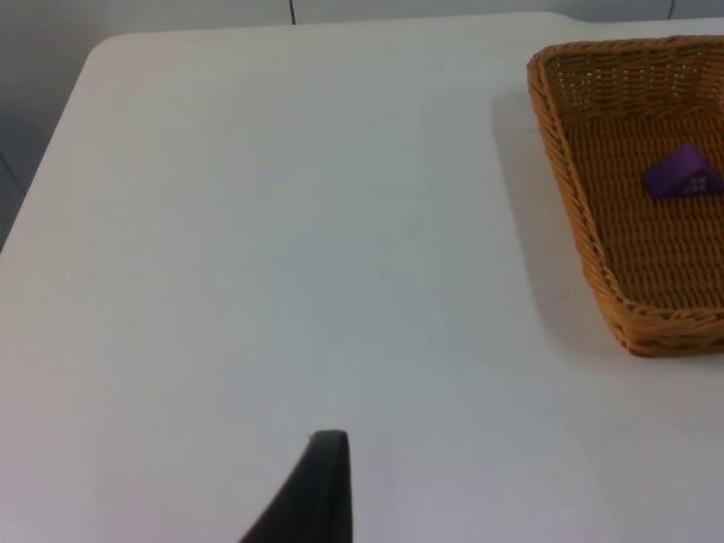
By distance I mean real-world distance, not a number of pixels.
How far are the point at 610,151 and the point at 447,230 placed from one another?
168 millimetres

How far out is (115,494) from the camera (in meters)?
0.42

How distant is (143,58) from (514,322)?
0.51 meters

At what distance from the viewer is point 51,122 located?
0.90 m

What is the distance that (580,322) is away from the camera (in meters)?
0.49

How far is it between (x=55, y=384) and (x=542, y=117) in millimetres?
413

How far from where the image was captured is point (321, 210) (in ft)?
1.89

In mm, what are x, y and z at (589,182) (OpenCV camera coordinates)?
(184, -83, 574)

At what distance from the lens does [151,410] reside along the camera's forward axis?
1.506 feet

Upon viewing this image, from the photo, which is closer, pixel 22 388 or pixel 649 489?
pixel 649 489

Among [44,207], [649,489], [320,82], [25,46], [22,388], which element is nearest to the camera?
[649,489]

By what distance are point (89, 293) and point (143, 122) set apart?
0.704 feet

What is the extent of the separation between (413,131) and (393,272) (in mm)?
174

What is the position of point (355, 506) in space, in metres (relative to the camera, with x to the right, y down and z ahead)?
(-0.006, 0.131, 0.409)

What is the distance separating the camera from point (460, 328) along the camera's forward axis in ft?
1.61

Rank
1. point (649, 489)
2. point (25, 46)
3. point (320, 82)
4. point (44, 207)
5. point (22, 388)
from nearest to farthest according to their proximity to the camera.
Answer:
point (649, 489), point (22, 388), point (44, 207), point (320, 82), point (25, 46)

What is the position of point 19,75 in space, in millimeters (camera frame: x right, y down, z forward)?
(-422, -255, 853)

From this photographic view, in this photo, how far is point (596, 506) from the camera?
402 mm

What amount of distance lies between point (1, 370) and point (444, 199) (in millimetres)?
356

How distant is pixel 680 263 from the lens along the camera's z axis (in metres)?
0.51

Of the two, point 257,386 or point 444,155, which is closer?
point 257,386

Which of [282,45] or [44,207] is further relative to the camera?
[282,45]

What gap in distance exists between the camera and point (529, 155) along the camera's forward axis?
608 millimetres
